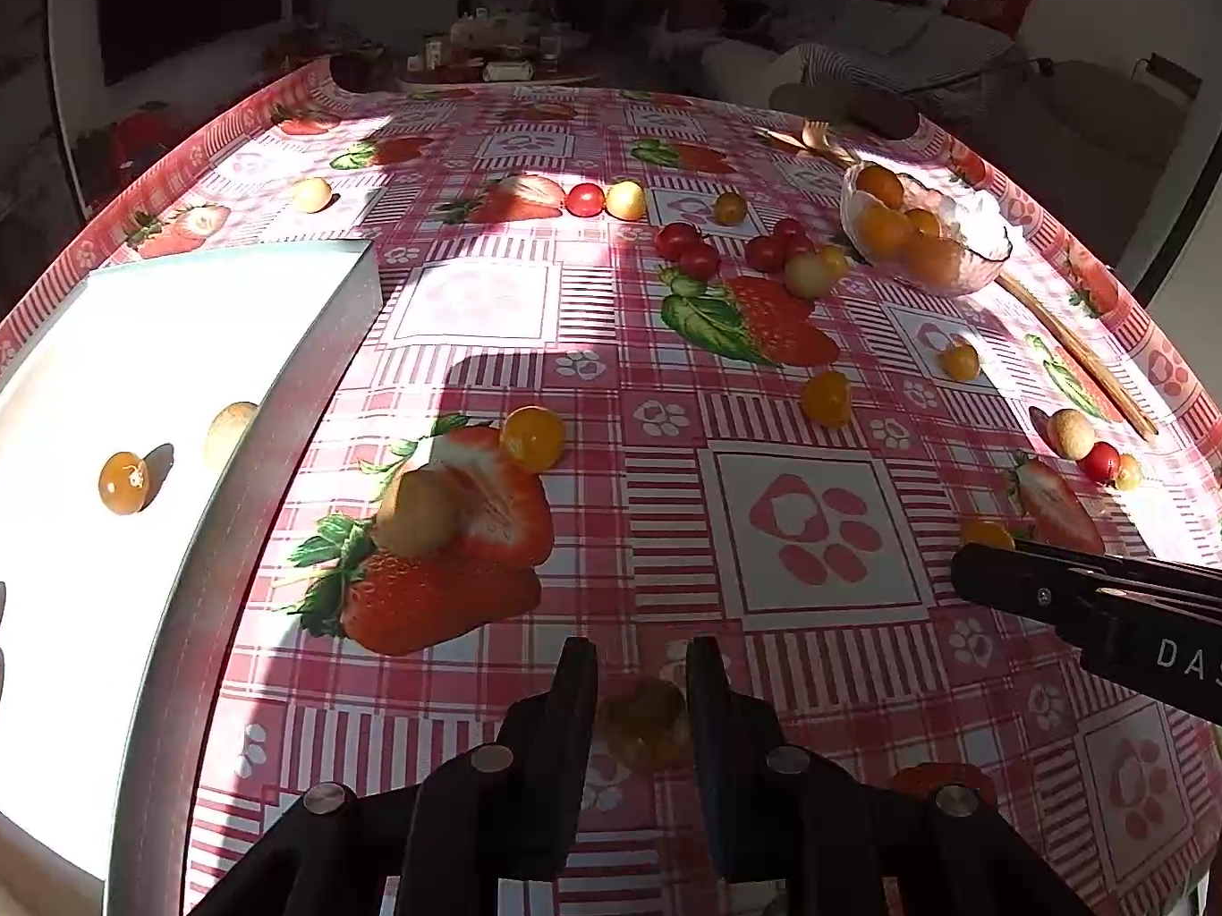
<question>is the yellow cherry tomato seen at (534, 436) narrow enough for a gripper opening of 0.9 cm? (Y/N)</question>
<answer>N</answer>
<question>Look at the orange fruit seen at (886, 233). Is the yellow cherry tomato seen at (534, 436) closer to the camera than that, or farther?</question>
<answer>Closer</answer>
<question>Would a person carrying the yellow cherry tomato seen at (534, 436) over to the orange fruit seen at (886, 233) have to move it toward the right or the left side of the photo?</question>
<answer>Right</answer>
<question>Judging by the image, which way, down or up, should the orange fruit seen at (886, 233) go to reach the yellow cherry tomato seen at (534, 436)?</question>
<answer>Down</answer>
